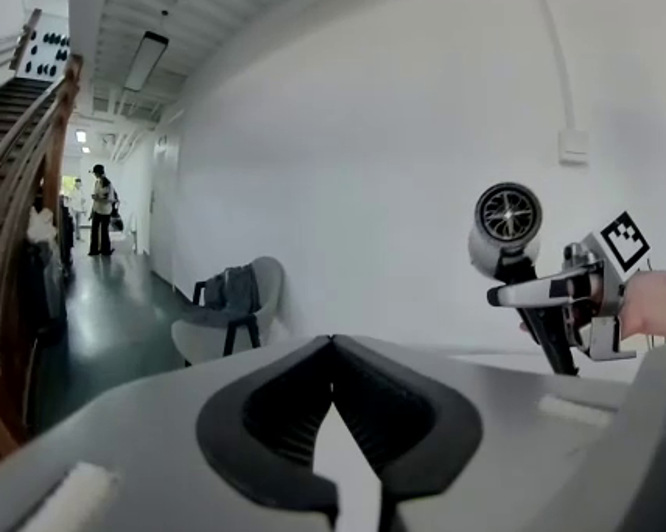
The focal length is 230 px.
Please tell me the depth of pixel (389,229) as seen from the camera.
32.2 in
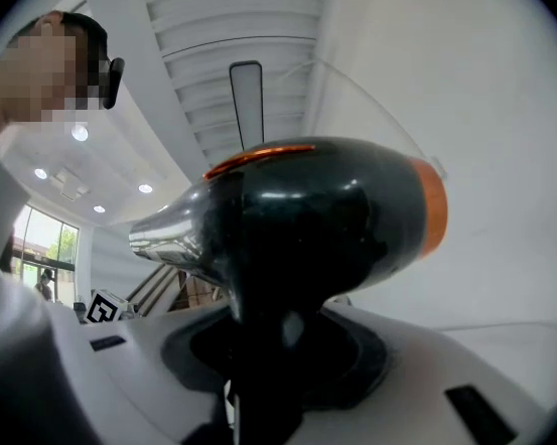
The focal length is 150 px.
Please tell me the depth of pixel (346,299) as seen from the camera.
49.2 in
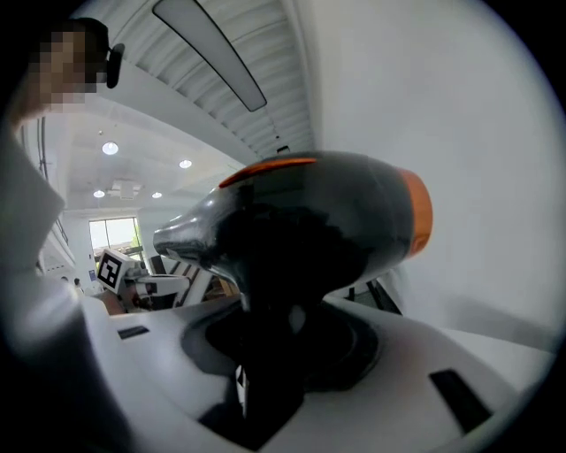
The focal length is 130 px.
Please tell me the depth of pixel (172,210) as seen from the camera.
77.6 in
